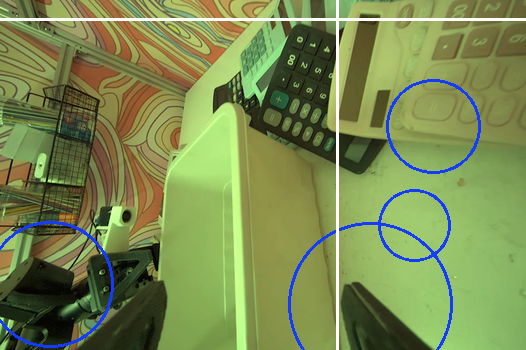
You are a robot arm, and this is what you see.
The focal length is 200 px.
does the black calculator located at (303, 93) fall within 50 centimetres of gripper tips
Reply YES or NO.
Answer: YES.
